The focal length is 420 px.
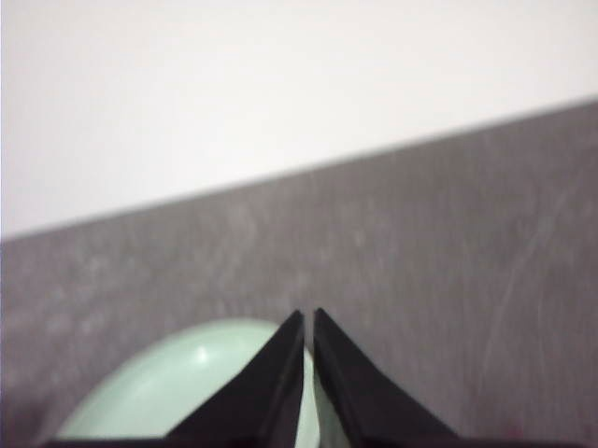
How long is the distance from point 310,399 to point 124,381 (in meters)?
0.167

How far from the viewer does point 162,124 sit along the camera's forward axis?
72.6cm

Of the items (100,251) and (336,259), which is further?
(100,251)

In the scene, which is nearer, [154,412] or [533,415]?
[533,415]

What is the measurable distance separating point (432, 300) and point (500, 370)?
0.086 metres

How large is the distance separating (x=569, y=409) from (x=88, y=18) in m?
0.764

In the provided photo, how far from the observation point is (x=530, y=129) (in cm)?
61.5

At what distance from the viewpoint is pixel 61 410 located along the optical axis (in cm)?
36.7

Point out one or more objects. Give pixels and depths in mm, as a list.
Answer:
- green plate [177,387]: 346 mm

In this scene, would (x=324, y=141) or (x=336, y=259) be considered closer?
(x=336, y=259)

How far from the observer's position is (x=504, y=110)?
2.171 feet

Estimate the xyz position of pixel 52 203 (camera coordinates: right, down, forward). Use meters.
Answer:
(-0.493, -0.037, 0.824)

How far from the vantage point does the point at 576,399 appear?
0.809 ft

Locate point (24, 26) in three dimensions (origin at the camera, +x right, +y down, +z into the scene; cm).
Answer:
(-44.6, -31.1, 66.4)

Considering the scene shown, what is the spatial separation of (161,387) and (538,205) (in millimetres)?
401

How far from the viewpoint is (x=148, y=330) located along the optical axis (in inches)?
17.23

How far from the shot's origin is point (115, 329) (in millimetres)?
457

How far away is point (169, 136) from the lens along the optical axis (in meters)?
0.736
